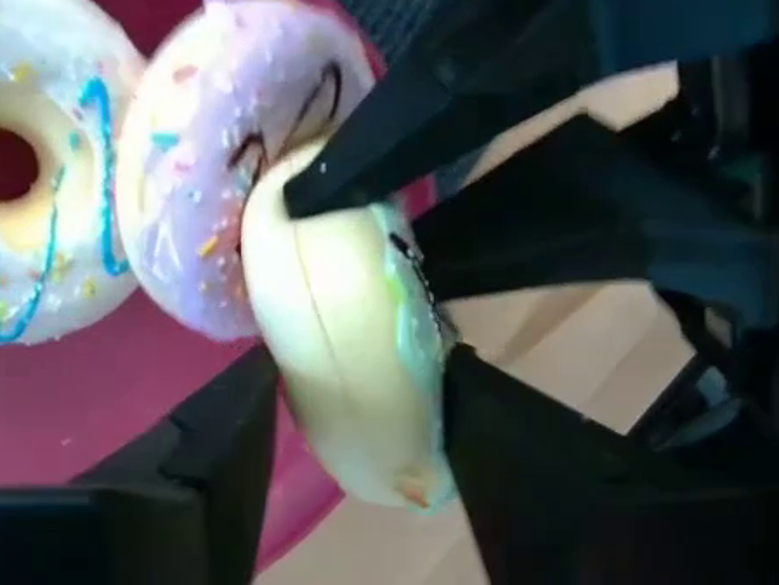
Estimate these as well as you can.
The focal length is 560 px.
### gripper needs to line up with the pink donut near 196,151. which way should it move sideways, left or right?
Left.

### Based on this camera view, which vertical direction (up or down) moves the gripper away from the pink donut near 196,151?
Down.

